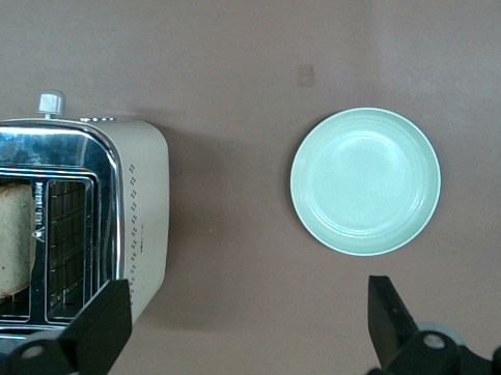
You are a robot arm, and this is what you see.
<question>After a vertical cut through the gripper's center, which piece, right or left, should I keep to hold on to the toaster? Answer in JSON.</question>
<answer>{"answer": "left"}</answer>
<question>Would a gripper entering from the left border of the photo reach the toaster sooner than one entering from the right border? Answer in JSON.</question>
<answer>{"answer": "yes"}</answer>
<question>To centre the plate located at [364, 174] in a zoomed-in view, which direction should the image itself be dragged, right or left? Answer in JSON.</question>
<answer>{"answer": "left"}</answer>
